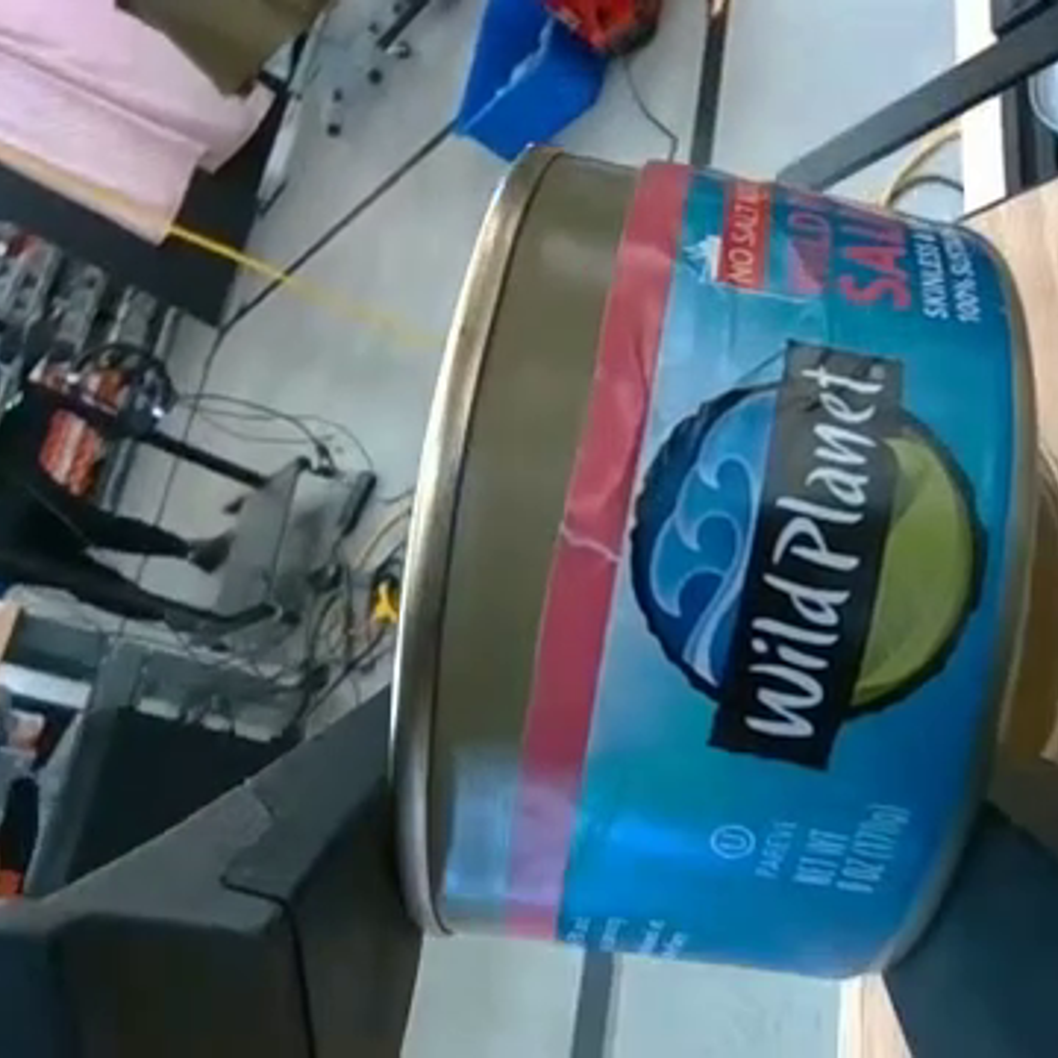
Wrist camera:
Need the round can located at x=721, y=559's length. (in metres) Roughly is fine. Approximately 0.07 metres.
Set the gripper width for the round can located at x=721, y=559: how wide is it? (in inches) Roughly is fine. Approximately 2 inches.
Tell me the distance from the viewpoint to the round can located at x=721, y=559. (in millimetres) Approximately 70 millimetres.
